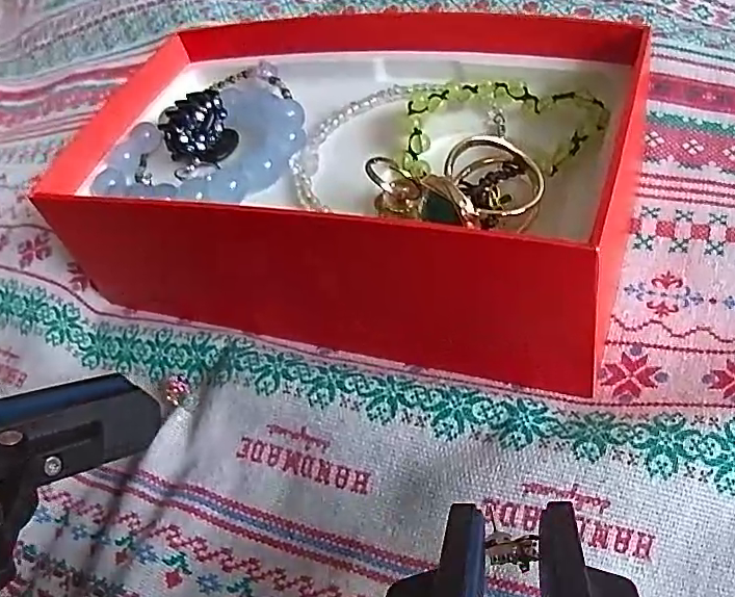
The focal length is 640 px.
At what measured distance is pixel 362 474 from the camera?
0.157 m

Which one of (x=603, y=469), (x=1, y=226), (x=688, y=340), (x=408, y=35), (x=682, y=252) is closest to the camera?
(x=603, y=469)

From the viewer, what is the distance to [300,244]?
5.92 inches

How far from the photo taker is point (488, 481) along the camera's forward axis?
0.142 m

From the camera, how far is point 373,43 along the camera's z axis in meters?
0.206

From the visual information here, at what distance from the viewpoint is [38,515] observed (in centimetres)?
18.1

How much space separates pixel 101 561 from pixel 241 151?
0.132 meters

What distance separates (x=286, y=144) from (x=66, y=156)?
8.2cm

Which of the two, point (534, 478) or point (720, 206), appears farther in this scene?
point (720, 206)

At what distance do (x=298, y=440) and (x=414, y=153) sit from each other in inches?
3.32

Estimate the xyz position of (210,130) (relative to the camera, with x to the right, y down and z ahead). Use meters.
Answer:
(-0.054, -0.056, 0.204)

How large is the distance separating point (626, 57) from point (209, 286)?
13.9 centimetres

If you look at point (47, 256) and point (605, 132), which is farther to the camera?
point (47, 256)

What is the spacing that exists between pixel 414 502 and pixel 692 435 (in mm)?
69

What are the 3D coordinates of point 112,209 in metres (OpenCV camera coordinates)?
(-0.075, -0.026, 0.174)

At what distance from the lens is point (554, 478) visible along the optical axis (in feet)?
0.445

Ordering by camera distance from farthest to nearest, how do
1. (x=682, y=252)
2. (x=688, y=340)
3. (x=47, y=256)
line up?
1. (x=47, y=256)
2. (x=682, y=252)
3. (x=688, y=340)

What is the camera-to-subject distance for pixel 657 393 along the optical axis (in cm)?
14.6

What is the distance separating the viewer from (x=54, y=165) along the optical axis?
0.645ft

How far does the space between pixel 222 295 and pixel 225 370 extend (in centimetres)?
2.2

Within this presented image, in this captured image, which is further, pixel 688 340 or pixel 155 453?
pixel 155 453

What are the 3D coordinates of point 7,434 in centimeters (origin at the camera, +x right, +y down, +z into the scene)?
(-9.0, 2.9, 13.6)

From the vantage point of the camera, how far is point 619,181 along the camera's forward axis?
12.8 centimetres
